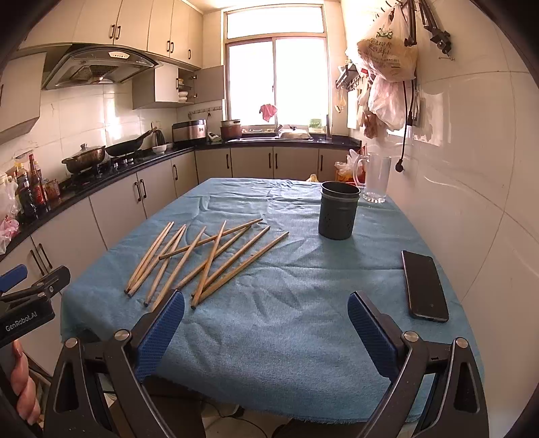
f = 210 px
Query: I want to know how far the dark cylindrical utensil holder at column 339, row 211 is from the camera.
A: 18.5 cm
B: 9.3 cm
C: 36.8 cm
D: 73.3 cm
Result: C
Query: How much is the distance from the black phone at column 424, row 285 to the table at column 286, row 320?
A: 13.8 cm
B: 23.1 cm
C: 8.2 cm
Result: B
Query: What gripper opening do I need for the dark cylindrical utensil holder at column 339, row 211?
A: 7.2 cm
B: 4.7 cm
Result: A
